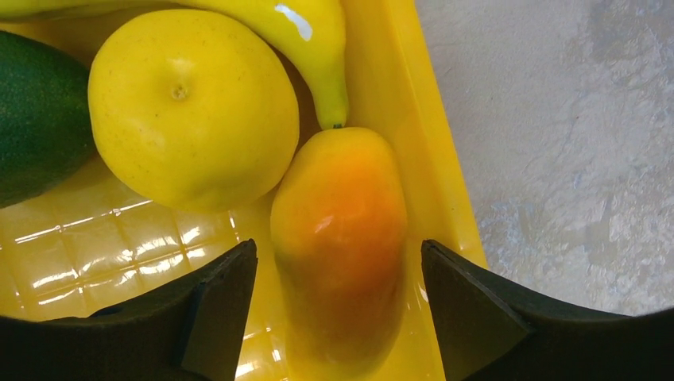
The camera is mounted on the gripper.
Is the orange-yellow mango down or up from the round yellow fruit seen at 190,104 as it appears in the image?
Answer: Down.
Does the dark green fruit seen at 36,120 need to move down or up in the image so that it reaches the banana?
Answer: Up.
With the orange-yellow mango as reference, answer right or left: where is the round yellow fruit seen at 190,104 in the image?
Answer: Left.
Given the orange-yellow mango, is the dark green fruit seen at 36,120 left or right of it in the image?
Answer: Left.
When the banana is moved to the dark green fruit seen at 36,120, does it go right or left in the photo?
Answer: Left.
